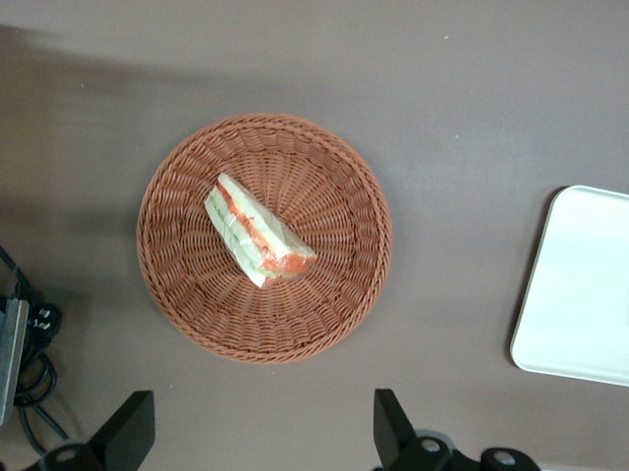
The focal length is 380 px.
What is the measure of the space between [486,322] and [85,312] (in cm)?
54.1

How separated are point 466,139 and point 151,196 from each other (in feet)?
1.29

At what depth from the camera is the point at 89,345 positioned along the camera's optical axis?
499mm

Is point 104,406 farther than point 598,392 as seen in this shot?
No

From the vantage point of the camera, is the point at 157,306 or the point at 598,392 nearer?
the point at 157,306

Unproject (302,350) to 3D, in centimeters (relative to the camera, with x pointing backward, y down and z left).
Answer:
(-46.6, 13.5, 1.8)

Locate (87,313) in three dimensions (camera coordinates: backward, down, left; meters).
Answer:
(-0.493, 0.095, 0.298)

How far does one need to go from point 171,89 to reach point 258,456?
1.664ft

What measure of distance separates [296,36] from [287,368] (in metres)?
0.43

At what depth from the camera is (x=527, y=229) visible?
0.52 metres

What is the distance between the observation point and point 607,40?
0.49 meters

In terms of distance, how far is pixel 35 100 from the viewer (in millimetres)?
452

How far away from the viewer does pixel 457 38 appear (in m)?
0.47

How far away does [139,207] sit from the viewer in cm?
47.8

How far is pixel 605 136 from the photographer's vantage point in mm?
506

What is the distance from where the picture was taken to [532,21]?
0.48 m

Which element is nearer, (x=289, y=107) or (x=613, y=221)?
(x=289, y=107)
